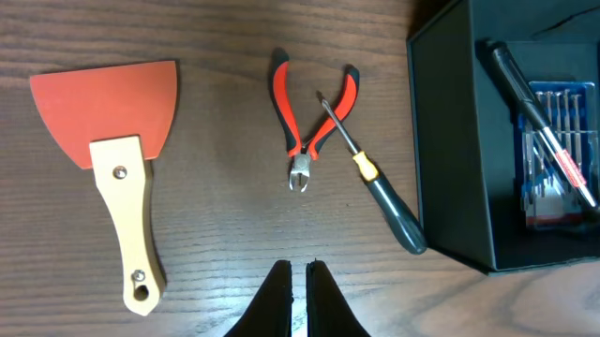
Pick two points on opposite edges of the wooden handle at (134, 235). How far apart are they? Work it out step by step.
Actual size ≈ 12.8 cm
Opposite edges: (116, 138), (148, 312)
Size in pixels = √((148 − 116)² + (312 − 138)²) = 177 px
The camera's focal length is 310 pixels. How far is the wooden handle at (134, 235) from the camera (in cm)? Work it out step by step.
Depth = focal length × actual size / size in pixels = 310 × 12.8 / 177 = 22.4 cm
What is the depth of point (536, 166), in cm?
27.4
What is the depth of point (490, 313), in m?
0.274
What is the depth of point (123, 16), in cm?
23.8
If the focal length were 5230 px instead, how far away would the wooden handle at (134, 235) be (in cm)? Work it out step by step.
Depth = focal length × actual size / size in pixels = 5230 × 12.8 / 177 = 378.2 cm
